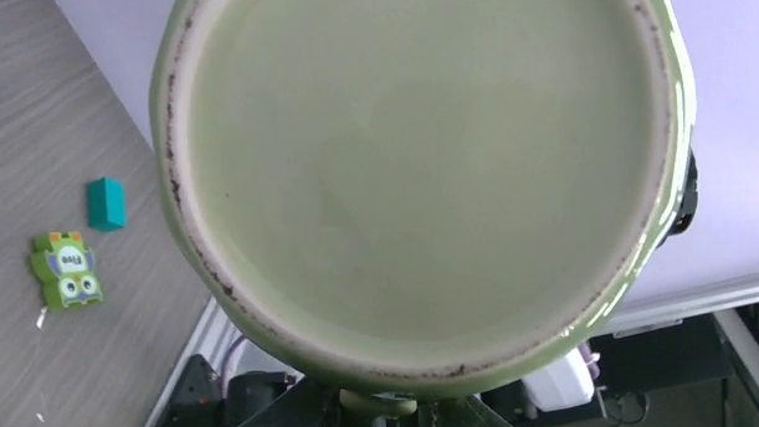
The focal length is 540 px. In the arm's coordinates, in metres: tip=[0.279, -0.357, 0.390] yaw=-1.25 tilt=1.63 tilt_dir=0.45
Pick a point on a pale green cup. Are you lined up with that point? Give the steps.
Pale green cup: pixel (421, 128)
Going straight down, the gripper lands: left of the picture
Error right in the picture ≈ -0.070 m, after correcting for the viewing angle (in raw pixels, the point is right of the landing spot)
Error up in the picture ≈ -0.032 m
Picture right, in the arm's axes = (cos(yaw), sin(yaw)) = (cos(-1.25), sin(-1.25)) = (0.315, -0.949)
Picture up, in the arm's axes = (-sin(yaw), cos(yaw)) = (0.949, 0.315)
Move = error right × picture right + error up × picture up = -0.070 × (0.315, -0.949) + (-0.032) × (0.949, 0.315) = (-0.052, 0.056) m
Goal = tip + move = (0.279, -0.357) + (-0.052, 0.056) = (0.227, -0.301) m
Distance to move = √((-0.052)² + 0.056²) = 0.076 m
Lined up (within 0.02 m)? 0.076 ≥ 0.02, so no
